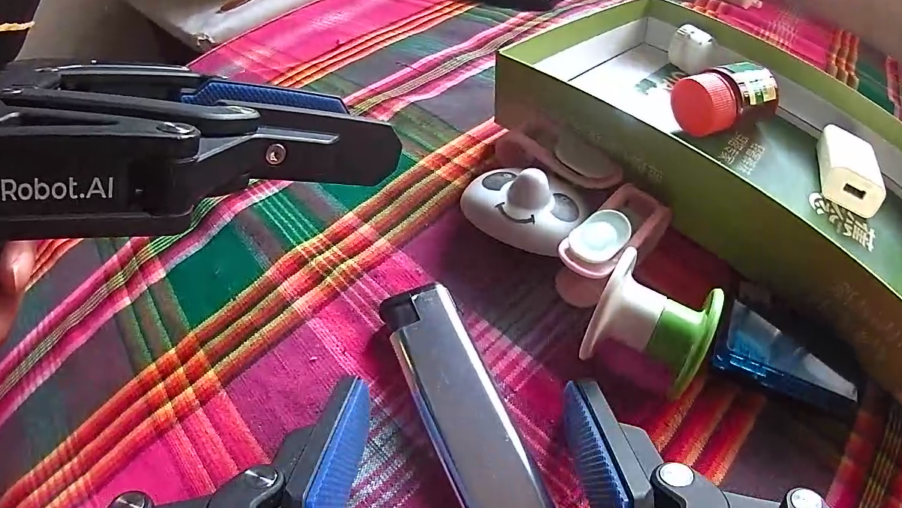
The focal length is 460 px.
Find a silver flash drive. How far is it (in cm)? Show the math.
Pixel: (475, 439)
Edges: (425, 426), (498, 393)
Apparent span = sqrt((498 - 425)**2 + (426 - 393)**2) = 80 px
Physical span ~ 2.0 cm
Depth = focal length * physical span / apparent span = 460 * 2.0 / 80 = 11.5 cm
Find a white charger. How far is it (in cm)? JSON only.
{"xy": [851, 177], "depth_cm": 14.9}
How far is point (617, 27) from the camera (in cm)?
22.3
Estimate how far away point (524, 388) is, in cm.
12.9
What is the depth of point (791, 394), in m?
0.110
